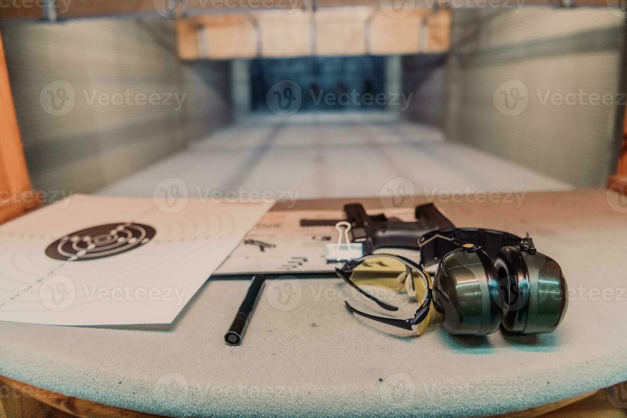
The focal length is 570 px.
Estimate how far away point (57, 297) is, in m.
0.639
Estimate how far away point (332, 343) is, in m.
0.559
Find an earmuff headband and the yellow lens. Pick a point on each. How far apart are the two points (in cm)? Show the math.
Earmuff headband: at (467, 236), depth: about 70.6 cm
Yellow lens: at (394, 283), depth: about 65.8 cm
Offset in the image plane: about 11.0 cm
Depth offset = 70.6 - 65.8 = 4.8 cm
Straight-line distance = sqrt(offset in the image plane^2 + depth offset^2) = sqrt(11.0^2 + 4.8^2) = 12.0 cm
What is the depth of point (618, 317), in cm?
58.6
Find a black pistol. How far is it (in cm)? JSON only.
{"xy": [387, 227], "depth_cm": 77.6}
